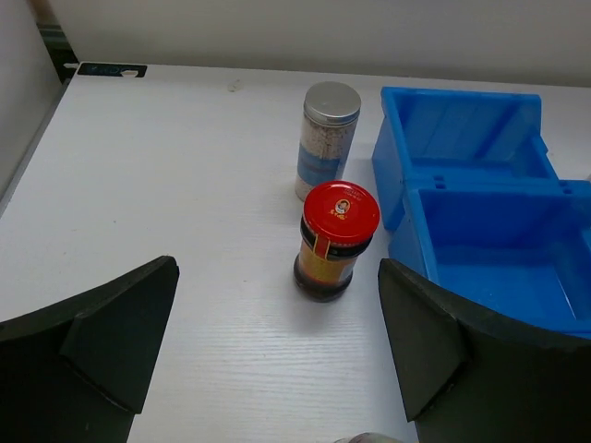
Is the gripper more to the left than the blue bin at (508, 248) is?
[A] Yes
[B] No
[A]
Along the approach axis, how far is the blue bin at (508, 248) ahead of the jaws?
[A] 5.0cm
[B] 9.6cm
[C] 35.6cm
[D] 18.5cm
[D]
